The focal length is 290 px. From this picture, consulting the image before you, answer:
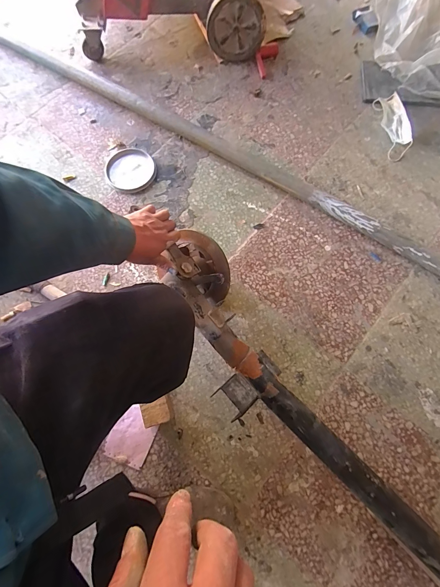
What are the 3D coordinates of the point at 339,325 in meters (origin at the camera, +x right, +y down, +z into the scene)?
(0.312, 0.083, 0.745)

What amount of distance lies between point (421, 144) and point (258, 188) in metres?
0.547

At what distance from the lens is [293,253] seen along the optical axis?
80.0cm

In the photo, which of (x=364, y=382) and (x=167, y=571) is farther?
(x=364, y=382)

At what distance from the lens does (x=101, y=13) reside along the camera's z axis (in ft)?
2.925

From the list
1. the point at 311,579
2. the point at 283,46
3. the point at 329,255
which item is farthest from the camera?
the point at 283,46

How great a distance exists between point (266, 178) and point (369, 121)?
427mm

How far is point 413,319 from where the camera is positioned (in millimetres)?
753

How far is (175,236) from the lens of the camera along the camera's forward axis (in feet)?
2.032

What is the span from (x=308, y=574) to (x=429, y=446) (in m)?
0.389

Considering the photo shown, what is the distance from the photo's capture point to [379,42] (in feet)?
3.255

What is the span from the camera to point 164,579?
0.166 m

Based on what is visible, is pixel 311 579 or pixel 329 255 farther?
pixel 329 255

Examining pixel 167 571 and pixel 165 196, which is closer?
pixel 167 571

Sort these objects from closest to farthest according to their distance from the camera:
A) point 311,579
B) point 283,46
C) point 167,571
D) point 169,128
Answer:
point 167,571 < point 311,579 < point 169,128 < point 283,46

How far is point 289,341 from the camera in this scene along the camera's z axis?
73.2 cm

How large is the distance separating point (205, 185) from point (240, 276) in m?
0.307

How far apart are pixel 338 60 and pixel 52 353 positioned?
1271 mm

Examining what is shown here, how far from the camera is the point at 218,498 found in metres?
0.608

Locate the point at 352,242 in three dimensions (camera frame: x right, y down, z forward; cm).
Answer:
(37.7, -14.5, 81.2)

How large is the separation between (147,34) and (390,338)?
130.0 centimetres

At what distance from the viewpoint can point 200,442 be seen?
2.177 feet

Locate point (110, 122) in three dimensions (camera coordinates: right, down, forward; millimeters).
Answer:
(-356, -555, 931)
